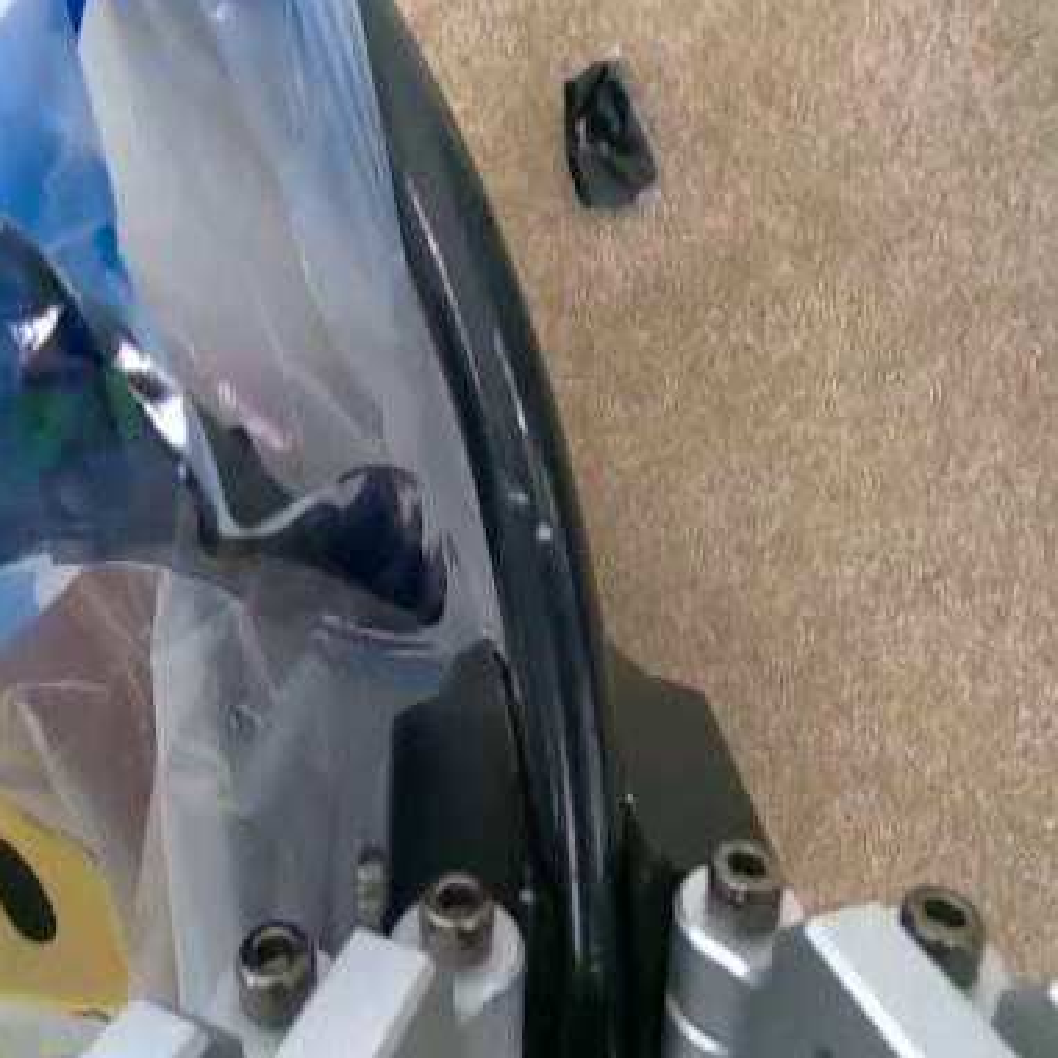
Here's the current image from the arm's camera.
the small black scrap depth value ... 40.4 cm
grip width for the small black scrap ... 3.4 cm
